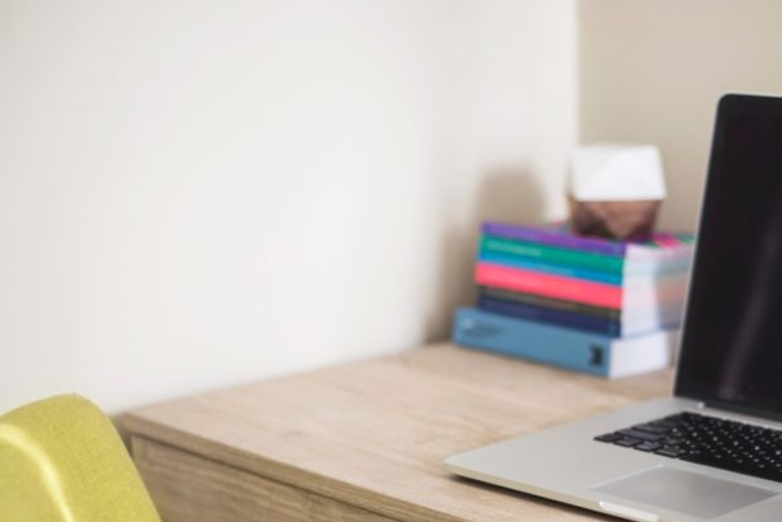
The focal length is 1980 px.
Straight-line distance, the purple book at x=592, y=243 to the pink book at x=550, y=285 in m? Digits only. Answer: 0.06
How far does the purple book at x=592, y=243 lie from the point of view of this shot in m? Digits only. Answer: 1.65
What distance separates the blue book at x=563, y=343 from the camera in m? Digits only. Answer: 1.66
